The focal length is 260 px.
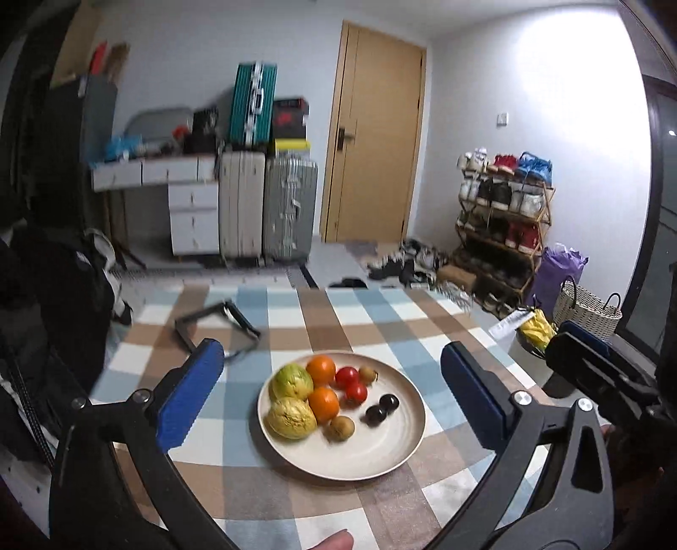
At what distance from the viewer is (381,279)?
5.733 ft

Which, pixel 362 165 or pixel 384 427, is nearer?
pixel 384 427

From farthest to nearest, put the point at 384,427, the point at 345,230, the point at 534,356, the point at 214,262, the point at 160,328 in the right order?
1. the point at 345,230
2. the point at 214,262
3. the point at 534,356
4. the point at 160,328
5. the point at 384,427

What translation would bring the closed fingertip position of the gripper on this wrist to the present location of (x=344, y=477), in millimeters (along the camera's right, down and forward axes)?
(12, 172, 60)

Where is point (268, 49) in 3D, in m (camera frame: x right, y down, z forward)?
(-0.522, -1.771, 1.542)

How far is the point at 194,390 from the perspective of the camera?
3.02 inches

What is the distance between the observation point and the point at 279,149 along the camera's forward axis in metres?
1.620

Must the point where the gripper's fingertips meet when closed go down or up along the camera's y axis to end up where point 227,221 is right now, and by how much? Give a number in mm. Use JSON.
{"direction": "up", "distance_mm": 315}

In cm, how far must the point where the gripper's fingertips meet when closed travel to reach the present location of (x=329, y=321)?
35.4

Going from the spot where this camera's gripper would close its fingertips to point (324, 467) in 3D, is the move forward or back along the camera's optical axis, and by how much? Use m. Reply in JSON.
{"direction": "forward", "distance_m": 0.074}

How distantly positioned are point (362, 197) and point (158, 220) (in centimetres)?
182.7

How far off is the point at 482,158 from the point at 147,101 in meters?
2.562

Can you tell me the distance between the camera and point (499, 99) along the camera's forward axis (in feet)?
4.507

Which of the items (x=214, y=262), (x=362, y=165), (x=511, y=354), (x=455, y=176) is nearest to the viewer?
(x=511, y=354)

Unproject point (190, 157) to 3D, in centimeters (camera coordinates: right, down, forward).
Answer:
(-89.2, -67.5, 136.3)

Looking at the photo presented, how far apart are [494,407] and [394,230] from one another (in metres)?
2.650

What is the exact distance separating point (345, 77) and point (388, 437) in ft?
7.980

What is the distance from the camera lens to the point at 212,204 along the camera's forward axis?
59.56 inches

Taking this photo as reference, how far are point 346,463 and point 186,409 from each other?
0.741 ft

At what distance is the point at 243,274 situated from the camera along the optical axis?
1632 millimetres

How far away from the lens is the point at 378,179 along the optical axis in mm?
2330

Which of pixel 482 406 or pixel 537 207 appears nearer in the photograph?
pixel 482 406

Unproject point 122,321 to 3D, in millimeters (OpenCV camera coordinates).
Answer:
(-688, 188, 636)

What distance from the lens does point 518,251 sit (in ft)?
3.988

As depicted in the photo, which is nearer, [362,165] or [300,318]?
[300,318]

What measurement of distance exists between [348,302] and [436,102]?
245.4 cm

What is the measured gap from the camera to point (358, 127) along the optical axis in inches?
81.54
